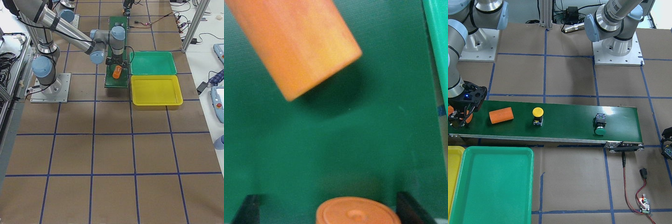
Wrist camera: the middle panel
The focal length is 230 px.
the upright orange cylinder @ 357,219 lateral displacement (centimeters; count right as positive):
1.4
